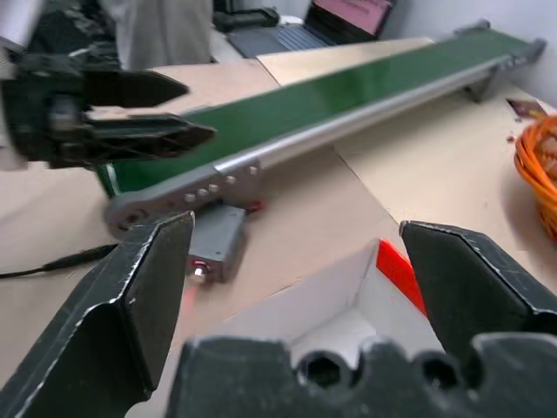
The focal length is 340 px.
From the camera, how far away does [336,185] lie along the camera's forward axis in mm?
374

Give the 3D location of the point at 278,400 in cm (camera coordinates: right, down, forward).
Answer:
(0.0, 2.3, 4.1)

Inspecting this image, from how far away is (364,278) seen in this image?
0.245 meters

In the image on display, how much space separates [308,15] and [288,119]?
808 millimetres

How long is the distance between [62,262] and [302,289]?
0.202 metres

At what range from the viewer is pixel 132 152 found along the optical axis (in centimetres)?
22.2

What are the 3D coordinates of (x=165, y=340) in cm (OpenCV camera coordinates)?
(-2.5, 3.1, 7.9)

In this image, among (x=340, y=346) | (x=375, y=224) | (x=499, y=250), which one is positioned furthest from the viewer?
(x=375, y=224)

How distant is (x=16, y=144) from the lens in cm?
19.6

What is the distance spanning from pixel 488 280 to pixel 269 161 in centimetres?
25.1

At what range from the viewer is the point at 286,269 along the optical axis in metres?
0.296

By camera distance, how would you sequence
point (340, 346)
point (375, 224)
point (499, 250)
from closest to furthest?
point (499, 250), point (340, 346), point (375, 224)

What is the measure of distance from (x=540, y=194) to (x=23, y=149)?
1.276ft

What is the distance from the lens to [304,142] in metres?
0.326

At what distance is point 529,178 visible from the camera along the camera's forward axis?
1.009 feet

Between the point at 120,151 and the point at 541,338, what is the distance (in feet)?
0.728

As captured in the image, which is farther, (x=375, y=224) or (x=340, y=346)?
(x=375, y=224)

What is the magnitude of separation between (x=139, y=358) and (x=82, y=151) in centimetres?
18.0

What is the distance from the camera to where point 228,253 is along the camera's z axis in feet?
0.873

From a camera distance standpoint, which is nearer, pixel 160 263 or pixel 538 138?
pixel 160 263

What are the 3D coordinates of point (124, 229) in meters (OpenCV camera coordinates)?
(-0.108, 0.016, 0.248)

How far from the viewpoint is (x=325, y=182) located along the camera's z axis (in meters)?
0.377
